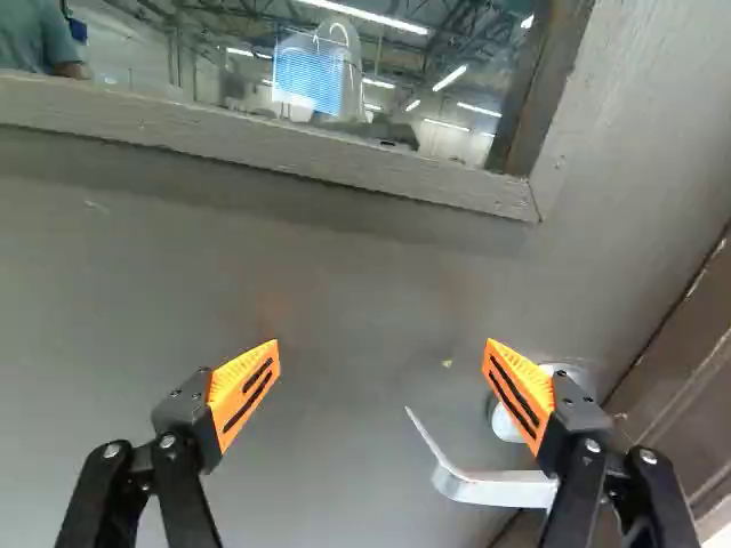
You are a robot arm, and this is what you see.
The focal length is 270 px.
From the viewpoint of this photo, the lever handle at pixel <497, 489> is 16.0 centimetres away.
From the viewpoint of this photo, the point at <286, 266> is 16.4 centimetres away.
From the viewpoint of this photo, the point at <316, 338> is 18.7 centimetres away.
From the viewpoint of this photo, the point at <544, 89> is 13.6 centimetres away.
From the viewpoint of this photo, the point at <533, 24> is 13.3 centimetres away.
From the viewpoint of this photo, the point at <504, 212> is 15.0 centimetres away.
